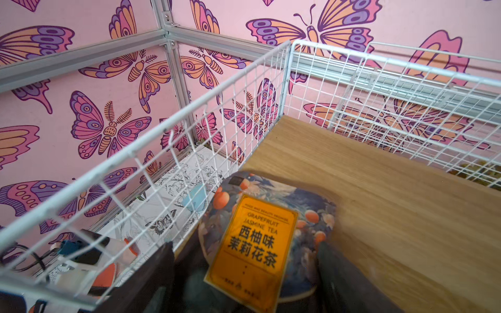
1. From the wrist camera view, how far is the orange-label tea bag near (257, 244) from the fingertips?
0.7 cm
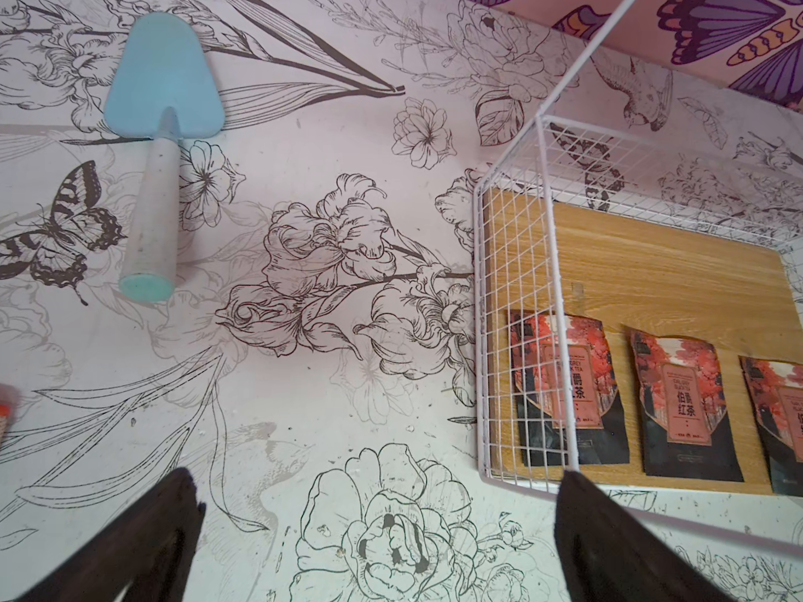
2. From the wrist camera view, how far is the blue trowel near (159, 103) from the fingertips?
26.8 cm
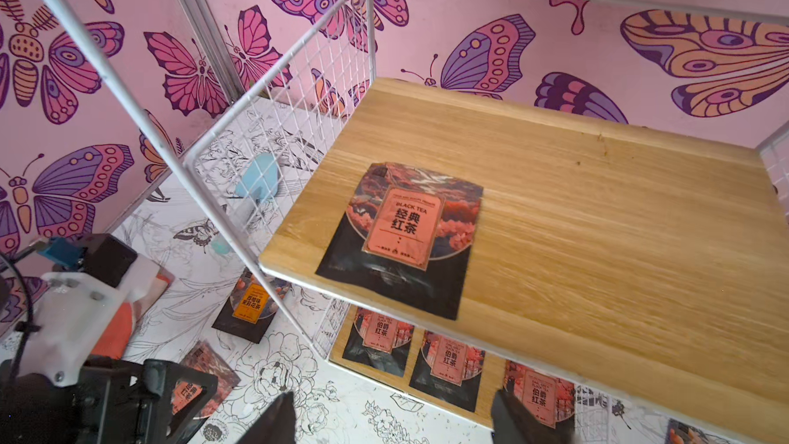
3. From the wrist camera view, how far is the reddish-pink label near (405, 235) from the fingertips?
9.6 cm
